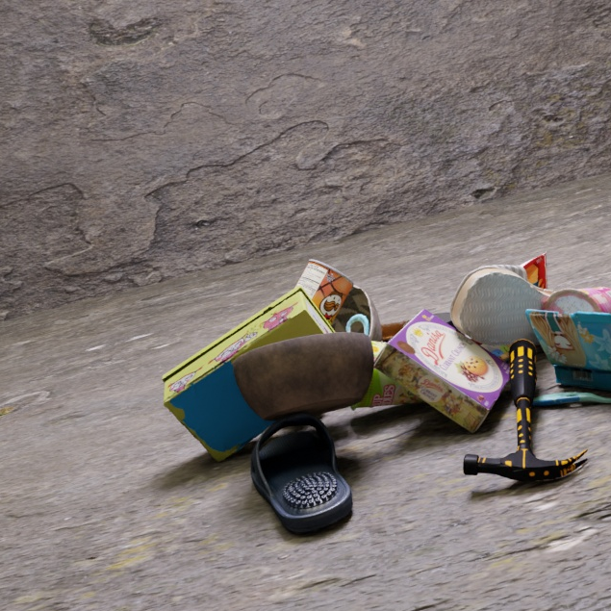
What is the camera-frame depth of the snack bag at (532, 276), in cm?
129.9
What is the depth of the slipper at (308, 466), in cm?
98.0
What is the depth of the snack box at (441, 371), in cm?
109.4
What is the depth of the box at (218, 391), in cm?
113.8
